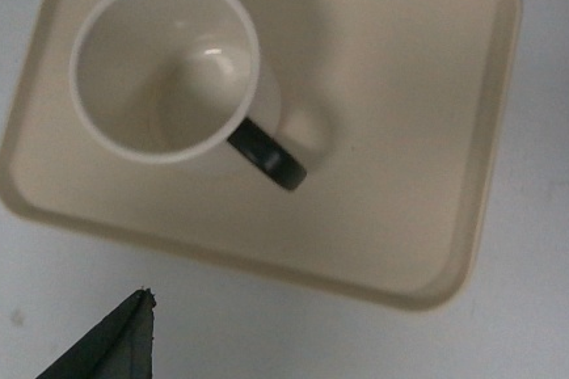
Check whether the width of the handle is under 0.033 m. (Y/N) Y.
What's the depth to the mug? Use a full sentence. The distance between the lens and the mug is 0.337 m.
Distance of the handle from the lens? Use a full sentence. The distance from the camera to the handle is 0.251 m.
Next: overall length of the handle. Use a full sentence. A ruler laid along the handle would read about 0.042 m.
